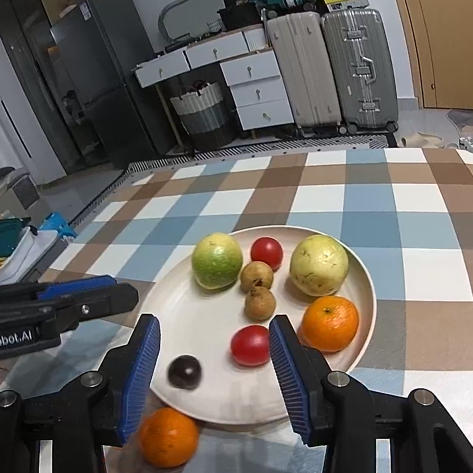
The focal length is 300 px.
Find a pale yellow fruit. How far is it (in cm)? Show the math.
Location: (319, 264)
Opposite edges: (303, 293), (334, 238)
Span in the image = sqrt((334 - 303)^2 + (293 - 238)^2) = 63 px
Real span: about 4.8 cm
Distance from the camera = focal length * real span / span in the image = 300 * 4.8 / 63 = 22.9 cm
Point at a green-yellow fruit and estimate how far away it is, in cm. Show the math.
Location: (217, 261)
Opposite edges: (217, 232), (217, 292)
Span in the image = 292 - 232 = 60 px
Real span: about 5.4 cm
Distance from the camera = focal length * real span / span in the image = 300 * 5.4 / 60 = 27.0 cm
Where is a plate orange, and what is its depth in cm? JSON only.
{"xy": [330, 323], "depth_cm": 18.1}
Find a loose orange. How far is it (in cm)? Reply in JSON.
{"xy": [169, 436], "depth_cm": 15.4}
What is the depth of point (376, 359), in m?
0.180
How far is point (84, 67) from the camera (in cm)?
181.5
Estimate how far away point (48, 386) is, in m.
0.253
